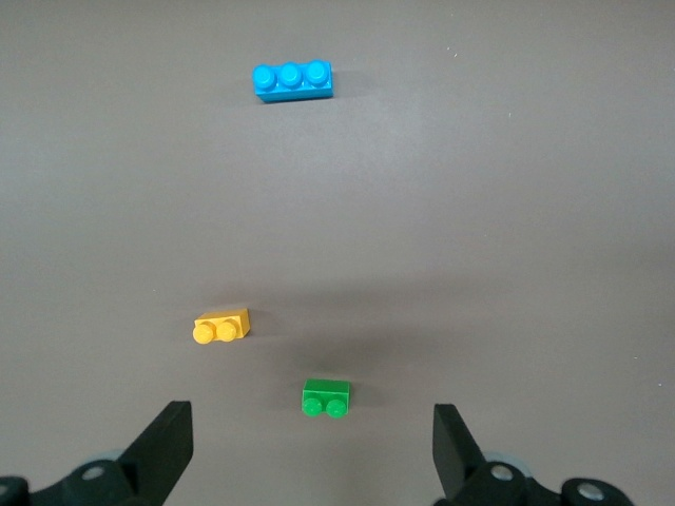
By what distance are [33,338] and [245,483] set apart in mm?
377

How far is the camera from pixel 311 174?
0.542 meters

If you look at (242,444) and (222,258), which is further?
(242,444)

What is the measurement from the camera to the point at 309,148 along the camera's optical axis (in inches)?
21.14

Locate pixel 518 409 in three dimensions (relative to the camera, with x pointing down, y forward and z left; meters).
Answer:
(0.217, 0.580, -0.253)

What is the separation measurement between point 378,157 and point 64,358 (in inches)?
21.03

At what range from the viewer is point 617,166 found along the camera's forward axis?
20.76 inches

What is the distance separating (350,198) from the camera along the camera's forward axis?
1.787 feet

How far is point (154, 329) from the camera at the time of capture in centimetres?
58.0

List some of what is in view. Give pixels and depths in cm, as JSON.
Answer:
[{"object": "green two-stud brick", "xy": [326, 397], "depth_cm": 54.4}, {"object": "yellow block", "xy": [222, 327], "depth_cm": 52.3}, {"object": "blue three-stud brick", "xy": [292, 80], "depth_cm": 48.1}]

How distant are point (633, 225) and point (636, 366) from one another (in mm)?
198

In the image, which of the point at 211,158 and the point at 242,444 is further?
the point at 242,444

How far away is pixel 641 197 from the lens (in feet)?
1.745

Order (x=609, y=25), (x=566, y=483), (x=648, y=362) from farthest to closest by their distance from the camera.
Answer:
1. (x=648, y=362)
2. (x=609, y=25)
3. (x=566, y=483)

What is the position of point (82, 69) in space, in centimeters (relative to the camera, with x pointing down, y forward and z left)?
(-24.7, 53.1, 33.8)

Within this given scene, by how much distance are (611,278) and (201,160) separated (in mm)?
573

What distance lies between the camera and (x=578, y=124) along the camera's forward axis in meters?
0.522

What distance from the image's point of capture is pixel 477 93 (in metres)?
0.520
